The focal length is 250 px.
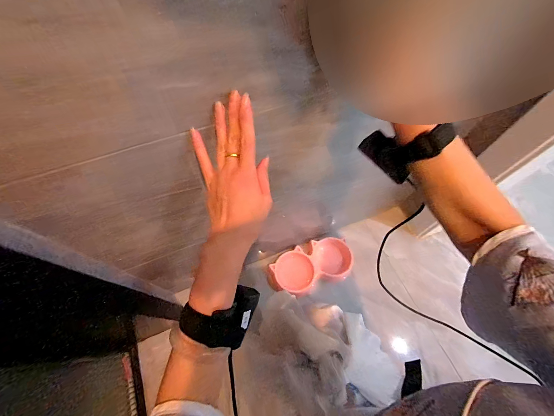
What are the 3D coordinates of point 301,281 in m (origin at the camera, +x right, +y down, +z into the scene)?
(0.074, 0.227, 0.775)

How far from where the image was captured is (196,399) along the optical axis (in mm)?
237

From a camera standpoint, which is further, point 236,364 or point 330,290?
point 330,290

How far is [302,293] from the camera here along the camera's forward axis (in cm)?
76.7

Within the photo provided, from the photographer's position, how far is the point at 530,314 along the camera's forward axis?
7.43 inches

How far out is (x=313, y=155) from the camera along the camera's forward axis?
0.44m

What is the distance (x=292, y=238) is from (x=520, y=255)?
2.157 ft

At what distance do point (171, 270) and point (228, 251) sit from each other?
360 millimetres

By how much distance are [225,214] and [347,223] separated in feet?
2.24

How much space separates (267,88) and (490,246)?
0.28 m

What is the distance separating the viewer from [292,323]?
478 millimetres

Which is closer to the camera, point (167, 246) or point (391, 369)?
point (391, 369)

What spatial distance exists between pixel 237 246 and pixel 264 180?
85 millimetres

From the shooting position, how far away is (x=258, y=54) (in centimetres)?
24.0

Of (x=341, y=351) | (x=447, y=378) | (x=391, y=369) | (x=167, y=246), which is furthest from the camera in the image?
(x=447, y=378)

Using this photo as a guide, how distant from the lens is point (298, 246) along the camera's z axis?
80.9cm

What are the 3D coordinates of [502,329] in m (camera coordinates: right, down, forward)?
(0.190, 0.103, 0.212)

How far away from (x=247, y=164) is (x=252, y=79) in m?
0.09

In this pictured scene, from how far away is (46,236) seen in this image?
0.34m

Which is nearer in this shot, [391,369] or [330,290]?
[391,369]

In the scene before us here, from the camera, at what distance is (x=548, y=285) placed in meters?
0.19

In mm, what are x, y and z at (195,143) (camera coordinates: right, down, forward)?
(-92, -73, 284)

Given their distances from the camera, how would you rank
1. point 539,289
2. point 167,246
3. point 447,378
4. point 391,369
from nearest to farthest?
point 539,289, point 391,369, point 167,246, point 447,378
